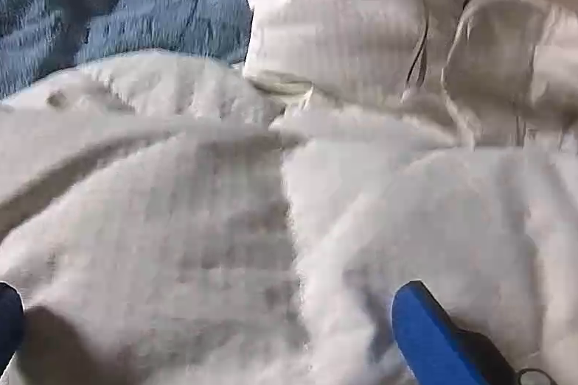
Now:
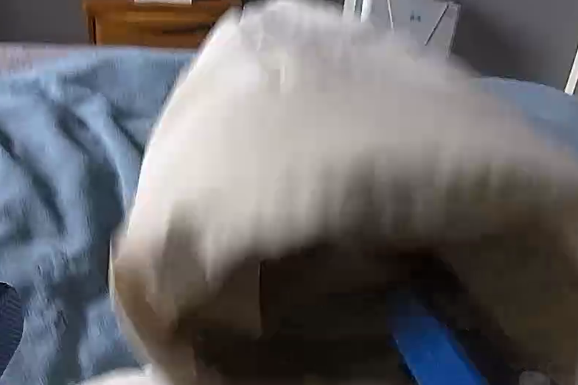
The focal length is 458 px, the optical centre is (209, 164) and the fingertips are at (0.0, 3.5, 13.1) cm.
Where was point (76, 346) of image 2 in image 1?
[73, 51]
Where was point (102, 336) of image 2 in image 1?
[106, 43]
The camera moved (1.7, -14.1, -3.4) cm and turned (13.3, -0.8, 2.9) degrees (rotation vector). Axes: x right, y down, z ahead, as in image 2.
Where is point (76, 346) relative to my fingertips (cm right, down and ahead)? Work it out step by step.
In image 1: (73, 51)
Lens distortion: too large to triangulate
Depth by eye: about 31.8 cm
Right of the camera: about -10.1 cm
Down from the camera: about 13.8 cm
Offset = (right, down, depth) - fingertips = (-10.1, 13.8, 31.8) - (0.0, 3.5, 13.1) = (-10.1, 10.3, 18.7) cm
Is that point where the fingertips would close? no
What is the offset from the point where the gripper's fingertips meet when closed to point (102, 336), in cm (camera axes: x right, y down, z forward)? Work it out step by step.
In image 1: (106, 43)
Lens distortion: too large to triangulate
Depth by eye: about 32.8 cm
Right of the camera: about -8.2 cm
Down from the camera: about 13.3 cm
Offset = (right, down, depth) - fingertips = (-8.2, 13.3, 32.8) - (0.0, 3.5, 13.1) = (-8.2, 9.8, 19.7) cm
Is that point where the fingertips would close? no
